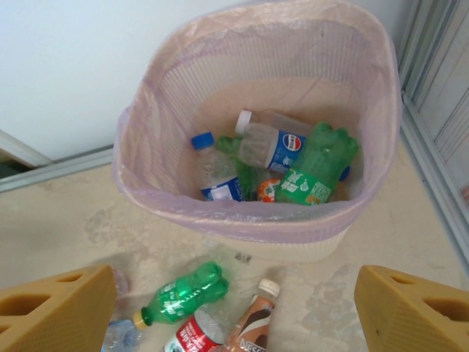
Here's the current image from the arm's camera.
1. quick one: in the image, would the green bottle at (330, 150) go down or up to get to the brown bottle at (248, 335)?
down
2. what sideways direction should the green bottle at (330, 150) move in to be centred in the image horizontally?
left
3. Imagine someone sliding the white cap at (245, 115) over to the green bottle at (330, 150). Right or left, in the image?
right
